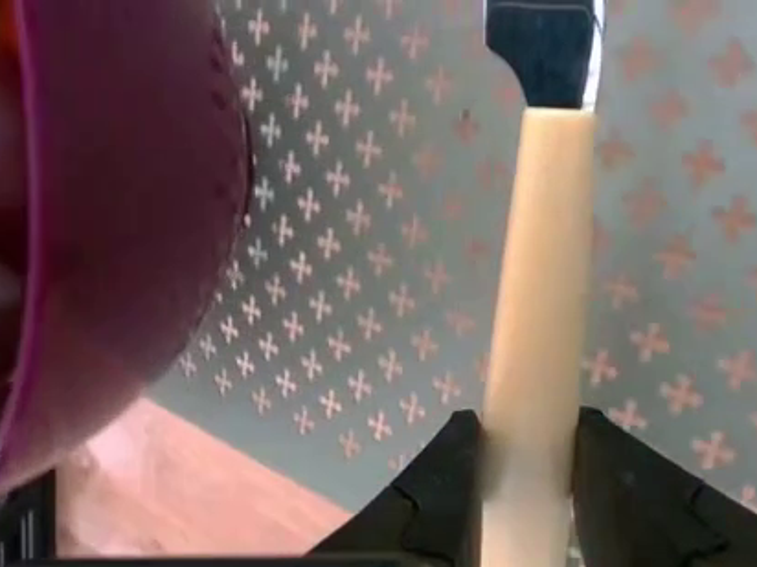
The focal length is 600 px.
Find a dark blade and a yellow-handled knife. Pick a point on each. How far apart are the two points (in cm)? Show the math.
Dark blade: at (544, 46), depth ≈ 10.7 cm
Yellow-handled knife: at (533, 312), depth ≈ 9.2 cm
Gap in the image plane ≈ 4.9 cm
Depth gap = 10.7 - 9.2 = 1.5 cm
Distance = √(gap in the image plane² + depth gap²) = √(4.9² + 1.5²) = 5.1 cm
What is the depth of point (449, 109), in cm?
12.4
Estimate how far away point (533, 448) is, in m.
0.104
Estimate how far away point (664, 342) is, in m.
0.108
